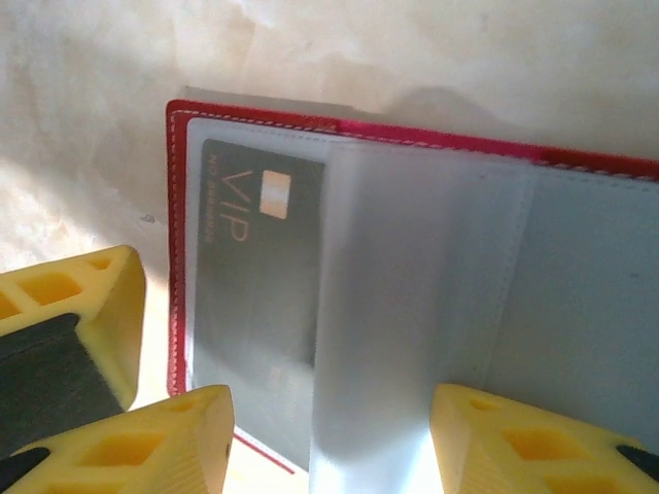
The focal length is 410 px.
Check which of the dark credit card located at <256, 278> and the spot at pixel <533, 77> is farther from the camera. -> the dark credit card located at <256, 278>
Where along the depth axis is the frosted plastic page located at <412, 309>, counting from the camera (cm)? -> 9.2 centimeters
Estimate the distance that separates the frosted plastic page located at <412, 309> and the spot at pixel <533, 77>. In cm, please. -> 5.2 centimeters
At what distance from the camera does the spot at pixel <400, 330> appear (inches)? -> 3.7 inches
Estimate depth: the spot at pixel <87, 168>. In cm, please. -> 15.8 centimeters
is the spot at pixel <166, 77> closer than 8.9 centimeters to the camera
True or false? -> false
